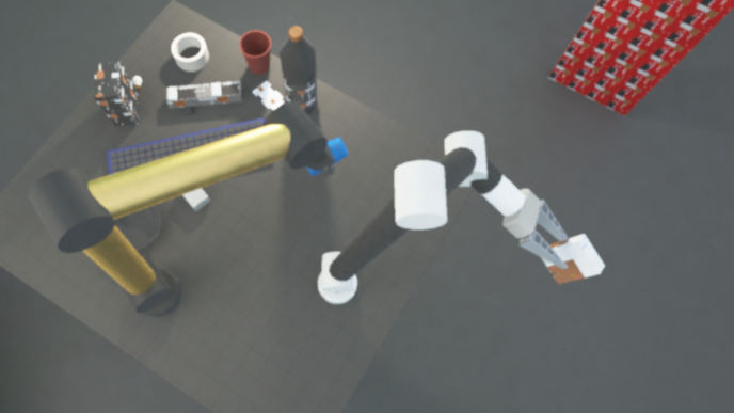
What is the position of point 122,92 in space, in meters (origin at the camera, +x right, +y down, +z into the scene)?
(-0.632, -0.294, 1.397)

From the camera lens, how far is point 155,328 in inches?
52.08

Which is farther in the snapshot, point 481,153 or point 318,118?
point 318,118

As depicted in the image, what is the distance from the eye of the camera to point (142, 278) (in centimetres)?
112.9

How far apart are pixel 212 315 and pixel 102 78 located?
0.666m

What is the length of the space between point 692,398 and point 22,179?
7.421 ft

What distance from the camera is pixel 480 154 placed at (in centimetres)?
101.7

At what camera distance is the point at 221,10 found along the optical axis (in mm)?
2441

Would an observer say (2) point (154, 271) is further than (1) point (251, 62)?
No

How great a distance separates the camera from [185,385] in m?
1.282

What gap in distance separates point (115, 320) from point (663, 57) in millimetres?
1980

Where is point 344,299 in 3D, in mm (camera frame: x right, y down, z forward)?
(-57, 227, 1346)

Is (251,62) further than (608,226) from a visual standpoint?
No

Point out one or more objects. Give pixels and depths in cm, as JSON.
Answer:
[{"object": "cup", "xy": [255, 48], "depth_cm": 157.4}, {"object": "box", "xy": [204, 94], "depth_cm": 151.3}, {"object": "bottle", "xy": [299, 70], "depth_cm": 134.5}, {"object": "bowl", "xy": [140, 226], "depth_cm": 140.4}]

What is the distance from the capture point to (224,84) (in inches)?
60.12

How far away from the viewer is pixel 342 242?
4.694 feet

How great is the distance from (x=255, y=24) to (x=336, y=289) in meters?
1.595

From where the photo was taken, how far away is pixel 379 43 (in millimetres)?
2430
